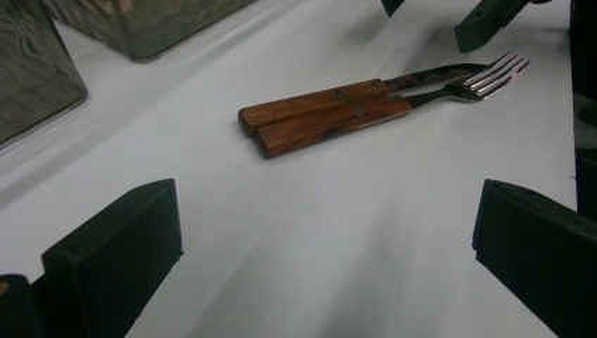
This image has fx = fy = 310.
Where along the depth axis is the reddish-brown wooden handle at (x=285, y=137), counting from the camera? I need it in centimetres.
15.8
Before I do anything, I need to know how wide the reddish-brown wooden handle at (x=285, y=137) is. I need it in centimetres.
1.5
